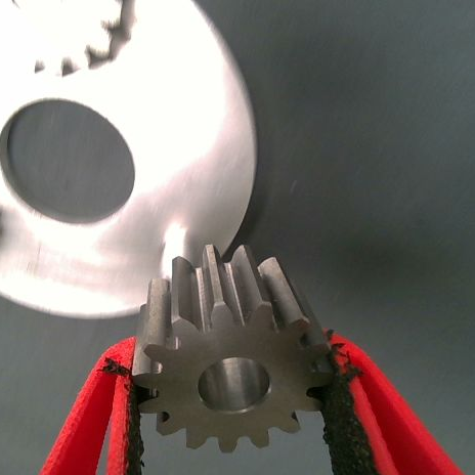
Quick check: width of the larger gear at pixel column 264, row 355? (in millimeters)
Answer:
About 39mm.
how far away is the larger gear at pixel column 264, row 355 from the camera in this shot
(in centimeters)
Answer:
About 7.8cm.
